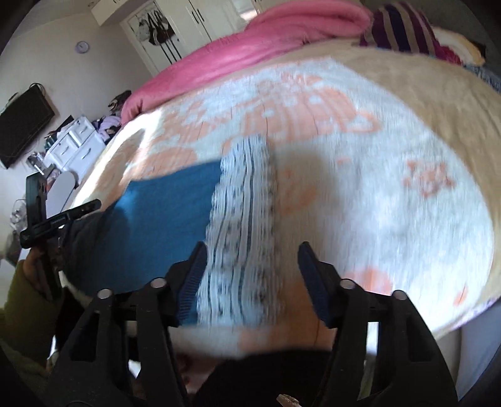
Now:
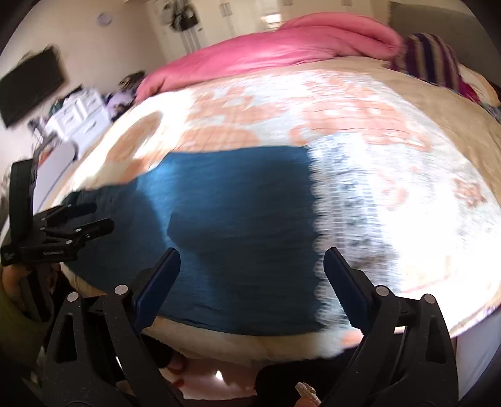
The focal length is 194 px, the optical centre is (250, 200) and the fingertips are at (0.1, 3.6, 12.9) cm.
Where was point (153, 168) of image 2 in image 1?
[121, 197]
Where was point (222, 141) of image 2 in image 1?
[171, 163]
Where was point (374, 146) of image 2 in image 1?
[297, 144]
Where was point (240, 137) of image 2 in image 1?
[184, 157]
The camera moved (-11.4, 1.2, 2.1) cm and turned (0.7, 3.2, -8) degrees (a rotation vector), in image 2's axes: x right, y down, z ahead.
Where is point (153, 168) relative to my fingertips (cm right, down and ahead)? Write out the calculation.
In image 1: (121, 197)
Lens distortion: too large to triangulate
Depth by eye ≈ 29.5 cm
Right of the camera ≈ -16.3 cm
Down from the camera ≈ -5.4 cm
From the fingertips = (right, down, depth) − fingertips = (-16.3, -5.4, 29.5) − (0.1, 3.6, 12.9) = (-16.4, -9.0, 16.6) cm
Is that point where the fingertips would close? no
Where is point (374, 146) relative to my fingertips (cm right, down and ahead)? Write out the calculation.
In image 1: (297, 144)
Lens distortion: too large to triangulate
Depth by eye ≈ 22.0 cm
Right of the camera ≈ 17.1 cm
Down from the camera ≈ -7.4 cm
From the fingertips = (right, down, depth) − fingertips = (17.1, -7.4, 22.0) − (0.1, 3.6, 12.9) = (17.0, -11.0, 9.1) cm
Is that point where the fingertips would close? no
